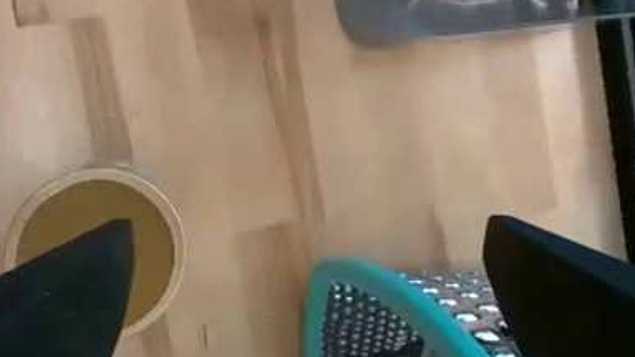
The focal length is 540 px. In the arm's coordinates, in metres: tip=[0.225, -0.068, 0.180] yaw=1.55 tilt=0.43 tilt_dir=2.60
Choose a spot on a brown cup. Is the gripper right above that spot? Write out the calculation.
Brown cup: pixel (85, 205)
Spot straight below the gripper: (212, 191)
Gap right in the picture ≈ -0.055 m
Gap up in the picture ≈ 0.002 m
Picture right, in the arm's axes = (cos(yaw), sin(yaw)) = (cos(1.55), sin(1.55)) = (0.021, 1.000)
Picture up, in the arm's axes = (-sin(yaw), cos(yaw)) = (-1.000, 0.021)
Move = gap right × picture right + gap up × picture up = -0.055 × (0.021, 1.000) + 0.002 × (-1.000, 0.021) = (-0.003, -0.055) m
New position = tip + move = (0.225, -0.068) + (-0.003, -0.055) = (0.222, -0.123) m
Distance to move = √((-0.003)² + (-0.055)²) = 0.055 m
Lined up (within 0.02 m)? 0.055 ≥ 0.02, so no
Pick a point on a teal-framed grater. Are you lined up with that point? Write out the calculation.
Teal-framed grater: pixel (441, 356)
Spot straight below the gripper: (212, 191)
Gap right in the picture ≈ 0.070 m
Gap up in the picture ≈ -0.055 m
Picture right, in the arm's axes = (cos(yaw), sin(yaw)) = (cos(1.55), sin(1.55)) = (0.021, 1.000)
Picture up, in the arm's axes = (-sin(yaw), cos(yaw)) = (-1.000, 0.021)
Move = gap right × picture right + gap up × picture up = 0.070 × (0.021, 1.000) + (-0.055) × (-1.000, 0.021) = (0.056, 0.069) m
New position = tip + move = (0.225, -0.068) + (0.056, 0.069) = (0.281, 0.001) m
Distance to move = √(0.056² + 0.069²) = 0.089 m
Lined up (within 0.02 m)? 0.089 ≥ 0.02, so no
